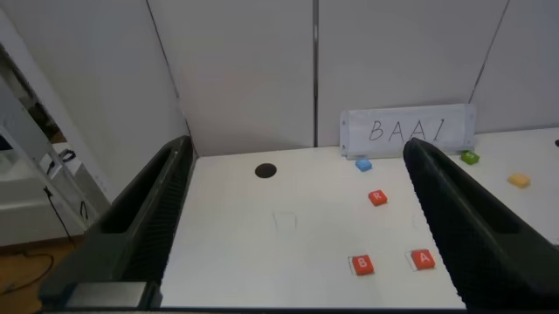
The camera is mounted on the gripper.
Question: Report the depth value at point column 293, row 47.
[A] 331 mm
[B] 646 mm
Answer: B

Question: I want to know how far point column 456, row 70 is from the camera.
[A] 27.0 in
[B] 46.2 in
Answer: A

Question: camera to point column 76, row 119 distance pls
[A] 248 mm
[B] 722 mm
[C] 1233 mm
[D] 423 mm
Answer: D

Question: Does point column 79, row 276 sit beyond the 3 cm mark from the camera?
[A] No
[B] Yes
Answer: B

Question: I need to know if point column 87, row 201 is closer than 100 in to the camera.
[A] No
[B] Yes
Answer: B

